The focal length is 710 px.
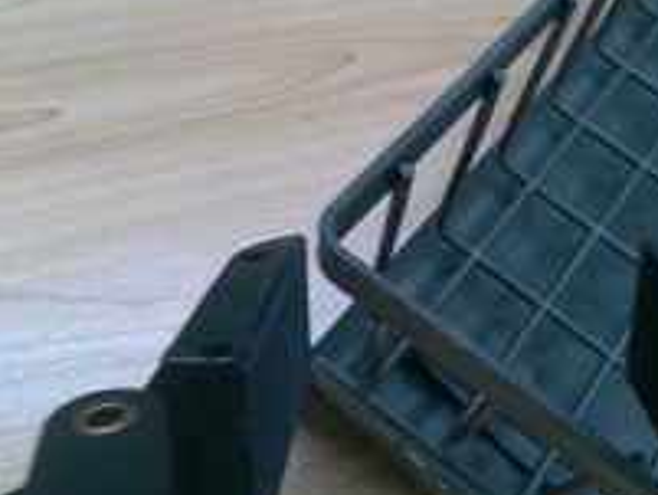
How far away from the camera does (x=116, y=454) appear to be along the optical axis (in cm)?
6.5

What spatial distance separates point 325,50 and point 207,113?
4.9 centimetres

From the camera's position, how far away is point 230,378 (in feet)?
0.239

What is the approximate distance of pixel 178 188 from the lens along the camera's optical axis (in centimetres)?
22.4

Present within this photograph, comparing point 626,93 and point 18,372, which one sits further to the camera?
point 626,93

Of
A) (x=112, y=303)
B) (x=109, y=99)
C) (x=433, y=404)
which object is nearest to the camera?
(x=433, y=404)

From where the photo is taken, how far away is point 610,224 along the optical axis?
0.714 feet

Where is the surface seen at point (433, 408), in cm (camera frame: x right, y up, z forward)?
(2.8, -4.2, 18.5)

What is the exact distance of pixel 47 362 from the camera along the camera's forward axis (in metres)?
0.198

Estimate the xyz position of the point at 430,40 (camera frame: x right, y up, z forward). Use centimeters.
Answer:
(3.8, 7.6, 26.1)

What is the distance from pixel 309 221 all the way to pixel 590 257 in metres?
0.087

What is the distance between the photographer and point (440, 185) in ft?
0.766

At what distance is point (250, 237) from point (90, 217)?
4.7cm

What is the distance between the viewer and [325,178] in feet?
0.754

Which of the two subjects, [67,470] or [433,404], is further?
[433,404]

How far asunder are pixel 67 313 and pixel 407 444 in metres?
0.103

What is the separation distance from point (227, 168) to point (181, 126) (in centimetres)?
2.2

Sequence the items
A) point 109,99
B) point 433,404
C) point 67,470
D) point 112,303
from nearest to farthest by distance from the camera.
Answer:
point 67,470, point 433,404, point 112,303, point 109,99

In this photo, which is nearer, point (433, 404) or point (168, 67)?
point (433, 404)

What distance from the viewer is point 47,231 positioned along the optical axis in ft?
0.704

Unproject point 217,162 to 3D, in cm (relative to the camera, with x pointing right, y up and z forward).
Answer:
(-3.4, 2.7, 23.0)

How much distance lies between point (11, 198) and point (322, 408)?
4.35 inches

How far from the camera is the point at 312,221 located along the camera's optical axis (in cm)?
22.3
